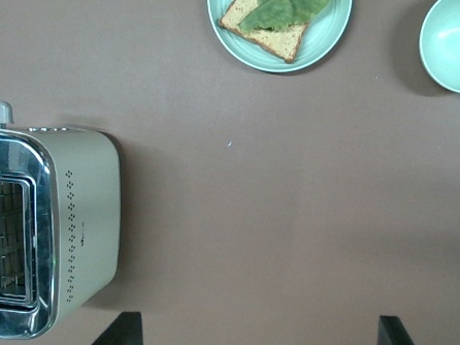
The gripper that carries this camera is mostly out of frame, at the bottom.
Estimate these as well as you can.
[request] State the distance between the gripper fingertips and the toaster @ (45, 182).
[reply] 15.0 in.
